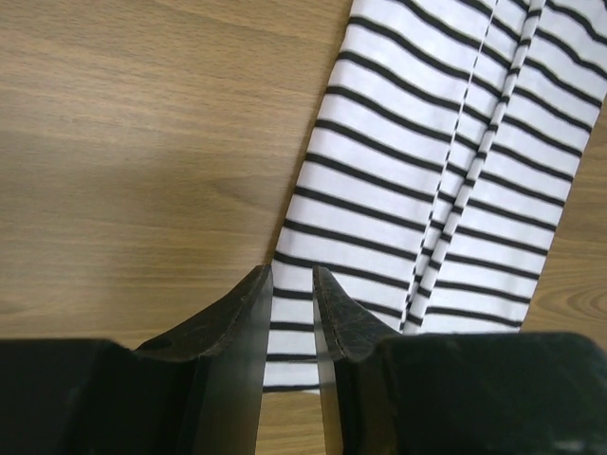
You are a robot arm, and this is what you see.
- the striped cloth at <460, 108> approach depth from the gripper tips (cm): 12.0
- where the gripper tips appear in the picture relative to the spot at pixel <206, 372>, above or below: above
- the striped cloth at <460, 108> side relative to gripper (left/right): right
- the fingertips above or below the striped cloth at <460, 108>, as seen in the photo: below
